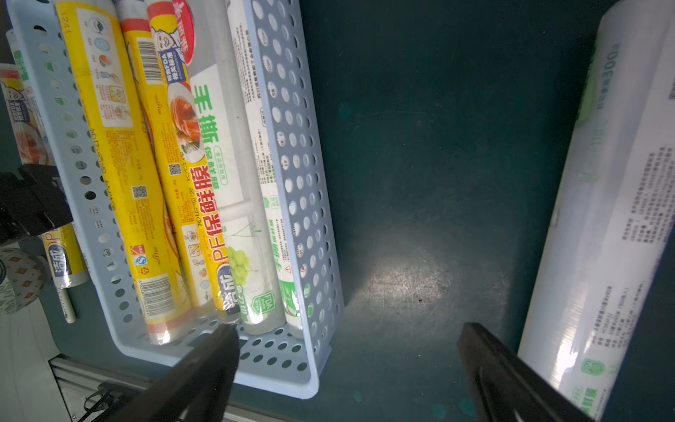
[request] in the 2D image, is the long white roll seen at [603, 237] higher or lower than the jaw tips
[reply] higher
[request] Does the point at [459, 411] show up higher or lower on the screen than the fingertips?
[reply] lower
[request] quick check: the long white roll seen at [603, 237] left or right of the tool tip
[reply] right
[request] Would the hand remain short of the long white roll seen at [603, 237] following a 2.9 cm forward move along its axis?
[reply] yes
